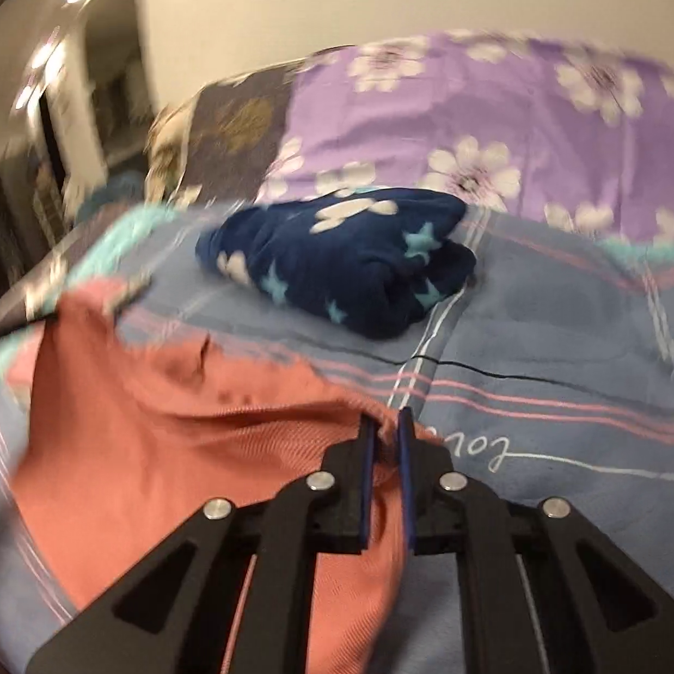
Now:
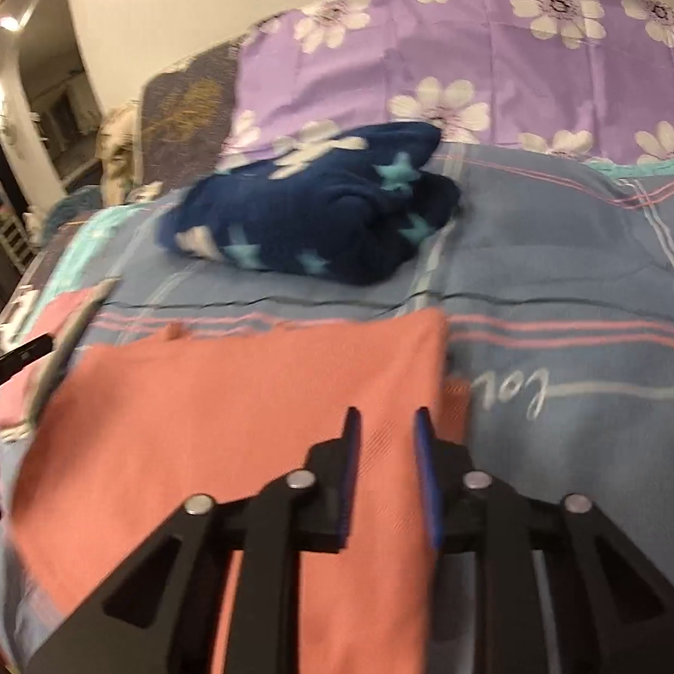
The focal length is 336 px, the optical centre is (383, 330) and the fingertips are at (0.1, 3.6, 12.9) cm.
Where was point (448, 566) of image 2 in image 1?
[408, 582]
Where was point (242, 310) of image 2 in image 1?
[267, 341]
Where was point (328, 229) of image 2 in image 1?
[352, 286]
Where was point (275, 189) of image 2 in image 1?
[311, 240]
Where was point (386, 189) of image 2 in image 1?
[408, 256]
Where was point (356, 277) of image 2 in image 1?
[369, 331]
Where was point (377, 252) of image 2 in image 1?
[391, 312]
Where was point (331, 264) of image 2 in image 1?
[350, 317]
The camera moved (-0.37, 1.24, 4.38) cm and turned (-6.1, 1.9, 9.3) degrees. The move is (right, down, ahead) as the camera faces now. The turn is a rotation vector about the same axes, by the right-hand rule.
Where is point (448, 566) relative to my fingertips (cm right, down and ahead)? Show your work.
In image 1: (408, 582)
Lens distortion: too large to triangulate
Estimated depth ≈ 11.4 cm
Right of the camera ≈ 2.7 cm
Down from the camera ≈ 10.0 cm
Offset = (right, down, depth) − fingertips = (2.7, 10.0, 11.4) − (0.1, 3.6, 12.9) = (2.6, 6.4, -1.5) cm
Is that point where the fingertips would close? no
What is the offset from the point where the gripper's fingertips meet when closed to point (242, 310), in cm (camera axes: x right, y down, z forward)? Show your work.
In image 1: (267, 341)
Lens distortion: too large to triangulate
Estimated depth ≈ 26.4 cm
Right of the camera ≈ -11.8 cm
Down from the camera ≈ -1.7 cm
Offset = (right, down, depth) − fingertips = (-11.8, -1.7, 26.4) − (0.1, 3.6, 12.9) = (-11.9, -5.3, 13.5) cm
Is that point where the fingertips would close? no
